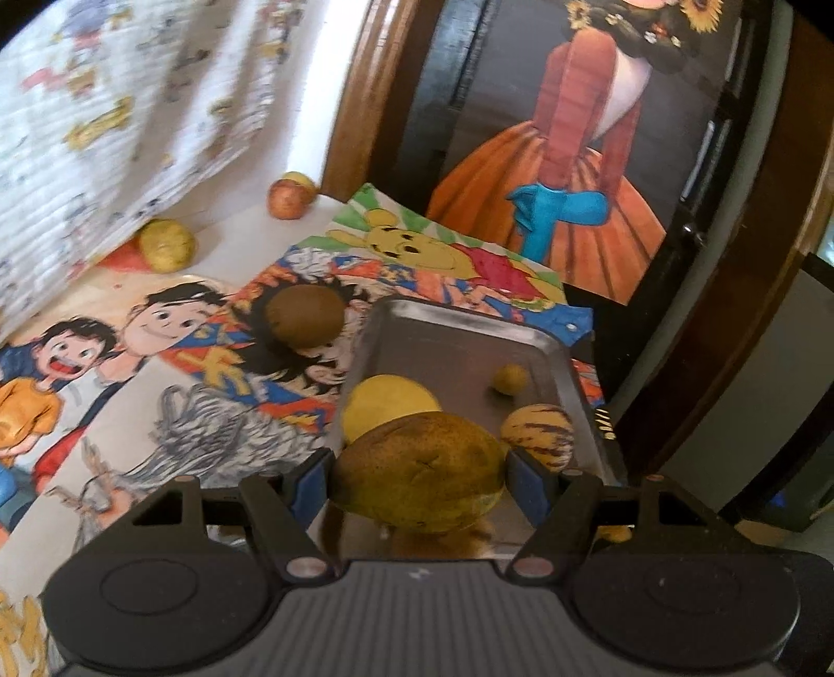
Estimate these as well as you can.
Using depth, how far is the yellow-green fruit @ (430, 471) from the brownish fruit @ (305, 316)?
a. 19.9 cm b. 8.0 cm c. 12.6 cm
a
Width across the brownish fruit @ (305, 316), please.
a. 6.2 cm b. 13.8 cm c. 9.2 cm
a
